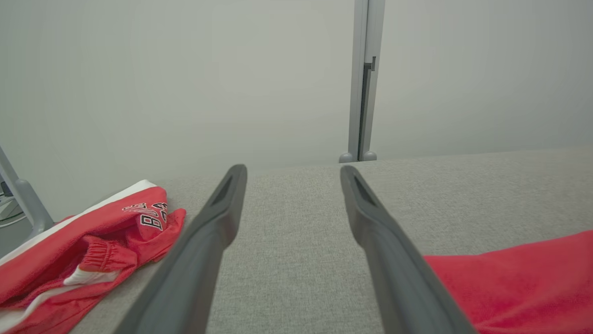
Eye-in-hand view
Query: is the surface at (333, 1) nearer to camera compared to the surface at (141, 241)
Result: No
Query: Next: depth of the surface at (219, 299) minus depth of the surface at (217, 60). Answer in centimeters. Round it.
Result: Around -36 cm
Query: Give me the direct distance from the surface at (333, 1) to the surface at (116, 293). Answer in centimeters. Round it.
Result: Around 62 cm
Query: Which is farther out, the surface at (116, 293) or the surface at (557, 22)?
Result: The surface at (557, 22)
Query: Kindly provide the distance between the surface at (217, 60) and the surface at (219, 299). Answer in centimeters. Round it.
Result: Around 53 cm
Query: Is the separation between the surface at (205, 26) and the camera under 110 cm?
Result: Yes
